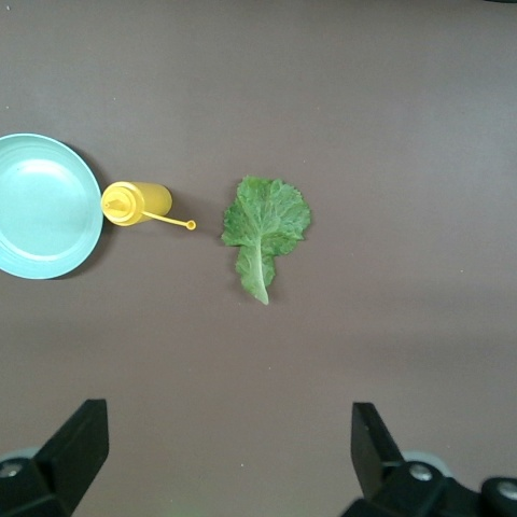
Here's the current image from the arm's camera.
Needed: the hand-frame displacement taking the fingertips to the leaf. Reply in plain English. I'd say 0.026 m right, 0.074 m up and 0.419 m forward.
